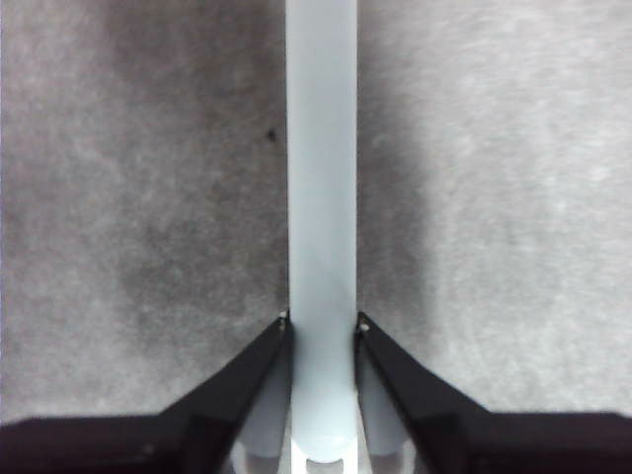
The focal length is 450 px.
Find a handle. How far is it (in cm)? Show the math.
Location: (321, 197)
Edge pixels: (289, 237), (356, 236)
Size in pixels = sqrt((356 - 289)^2 + (237 - 236)^2) = 67 px
Real size: about 1.7 cm
Depth = focal length * real size / size in pixels = 450 * 1.7 / 67 = 11.4 cm
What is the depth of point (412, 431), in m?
0.077
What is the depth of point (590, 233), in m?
0.159
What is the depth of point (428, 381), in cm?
9.0
